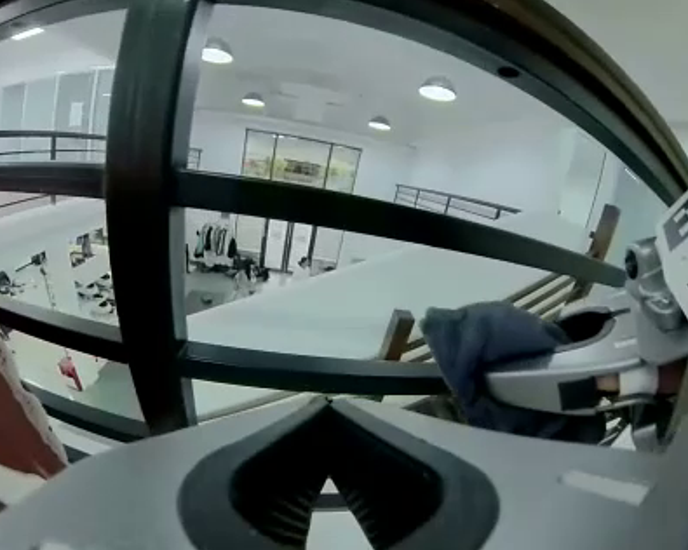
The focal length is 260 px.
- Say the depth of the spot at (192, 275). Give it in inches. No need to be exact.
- approx. 277in
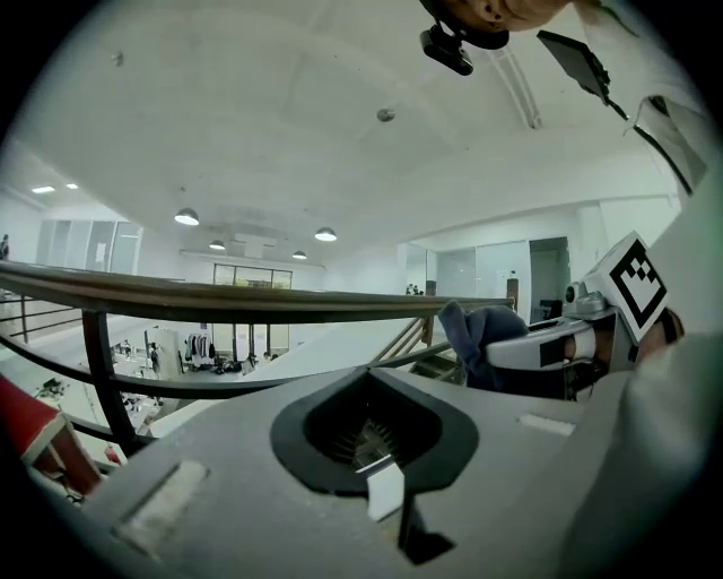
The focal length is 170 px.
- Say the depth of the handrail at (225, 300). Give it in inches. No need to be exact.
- approx. 10in
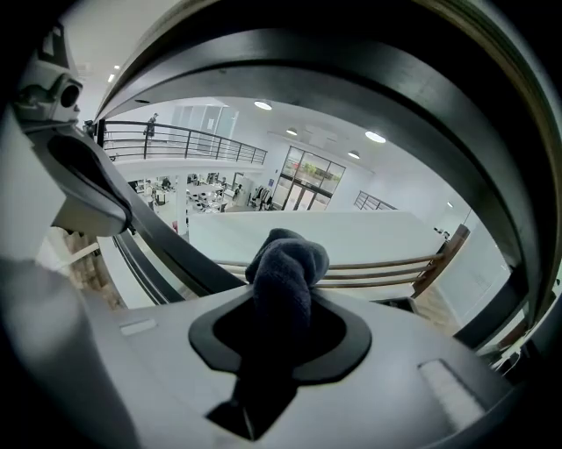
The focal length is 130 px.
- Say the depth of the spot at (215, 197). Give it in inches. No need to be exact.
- approx. 213in
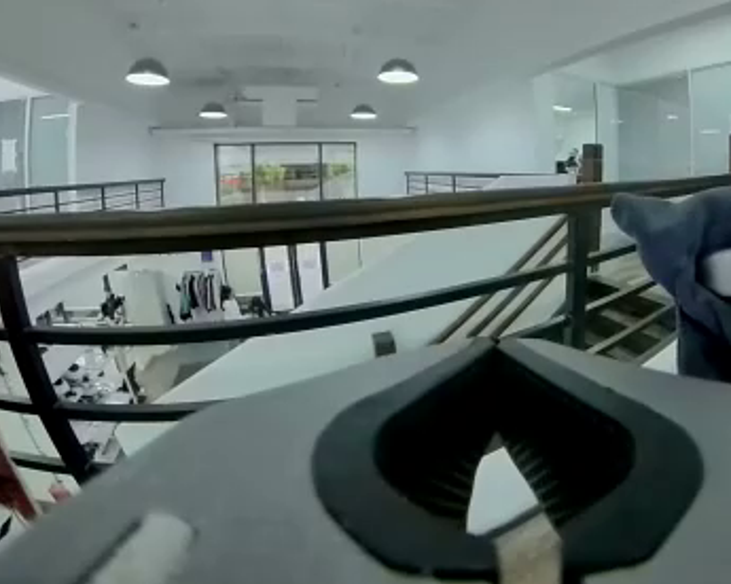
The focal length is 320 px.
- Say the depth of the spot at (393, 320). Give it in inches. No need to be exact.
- approx. 92in
